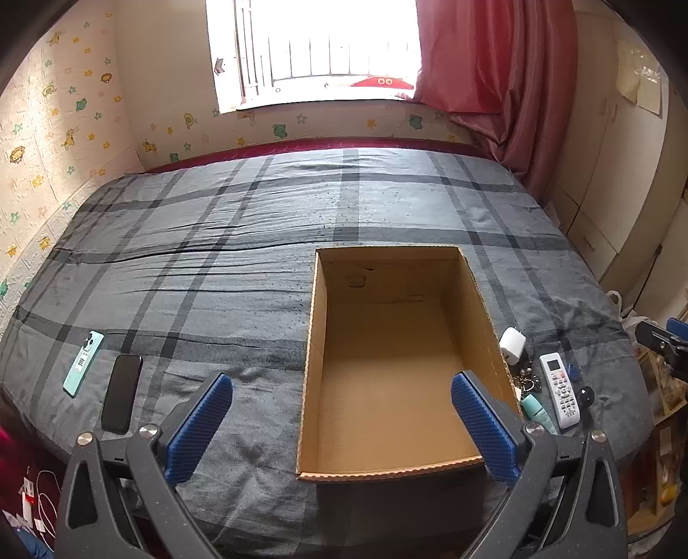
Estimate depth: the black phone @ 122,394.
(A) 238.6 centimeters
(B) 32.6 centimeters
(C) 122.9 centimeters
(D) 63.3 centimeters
(B) 32.6 centimeters
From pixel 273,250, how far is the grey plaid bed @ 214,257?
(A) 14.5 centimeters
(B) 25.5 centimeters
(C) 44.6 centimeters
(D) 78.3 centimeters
(A) 14.5 centimeters
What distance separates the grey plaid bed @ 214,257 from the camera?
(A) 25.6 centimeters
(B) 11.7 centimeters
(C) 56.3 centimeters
(C) 56.3 centimeters
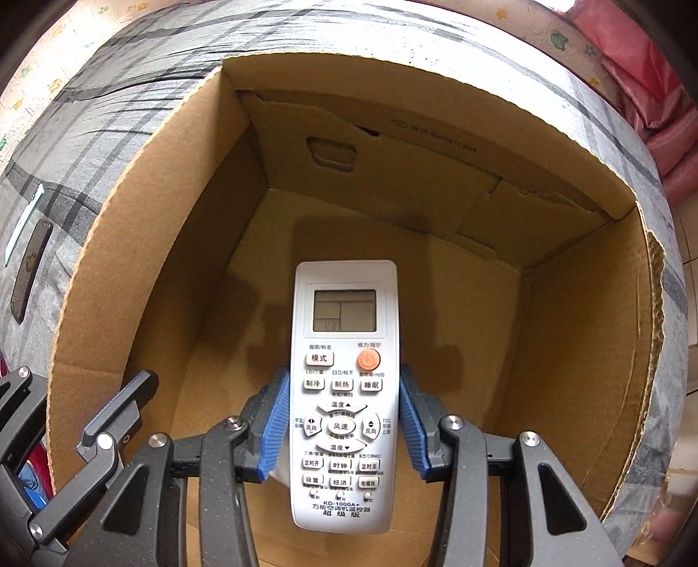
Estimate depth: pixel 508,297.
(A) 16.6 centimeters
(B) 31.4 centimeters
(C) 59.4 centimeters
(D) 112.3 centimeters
(A) 16.6 centimeters
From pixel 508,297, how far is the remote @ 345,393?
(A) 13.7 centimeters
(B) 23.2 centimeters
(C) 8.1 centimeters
(A) 13.7 centimeters
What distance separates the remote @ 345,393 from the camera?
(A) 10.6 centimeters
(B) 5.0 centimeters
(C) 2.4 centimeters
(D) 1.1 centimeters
(A) 10.6 centimeters
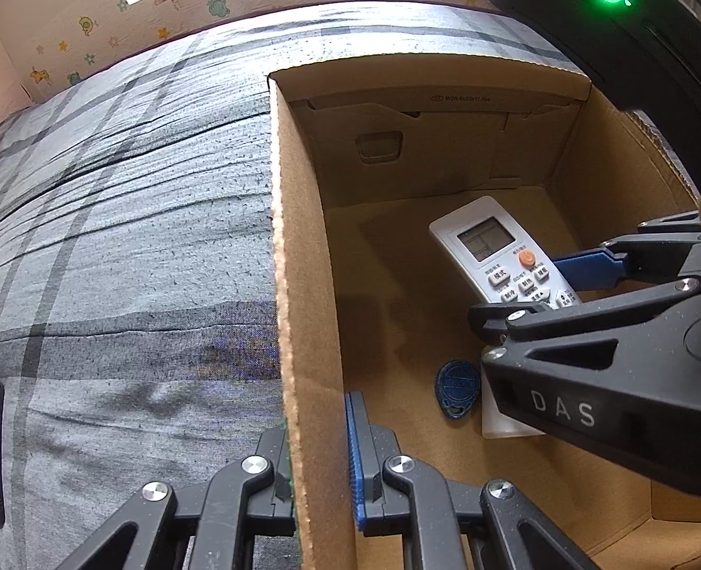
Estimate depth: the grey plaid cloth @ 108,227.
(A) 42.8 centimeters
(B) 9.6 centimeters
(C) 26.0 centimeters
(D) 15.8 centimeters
(C) 26.0 centimeters
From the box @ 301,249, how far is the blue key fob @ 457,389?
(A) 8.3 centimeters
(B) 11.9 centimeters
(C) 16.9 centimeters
(B) 11.9 centimeters
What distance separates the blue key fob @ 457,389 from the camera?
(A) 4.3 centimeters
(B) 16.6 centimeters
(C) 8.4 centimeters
(B) 16.6 centimeters
